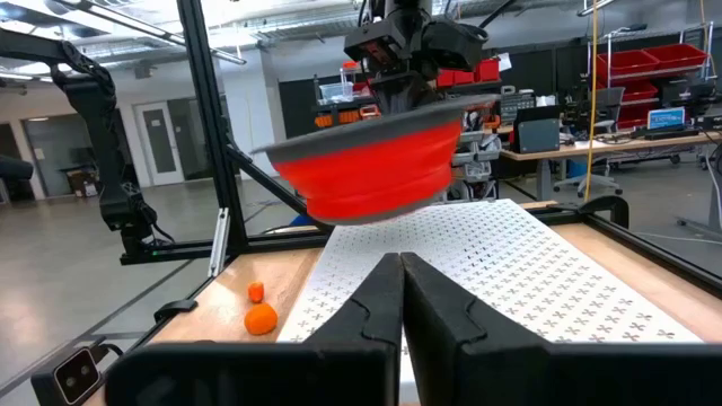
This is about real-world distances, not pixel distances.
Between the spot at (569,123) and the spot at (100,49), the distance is 570.0 centimetres.
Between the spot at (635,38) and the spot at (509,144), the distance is 351.8 centimetres.
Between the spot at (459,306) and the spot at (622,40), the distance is 564.8 centimetres.
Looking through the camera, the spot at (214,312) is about 54.2 centimetres away.
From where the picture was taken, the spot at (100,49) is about 484.4 centimetres away.
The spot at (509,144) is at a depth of 227.0 centimetres.
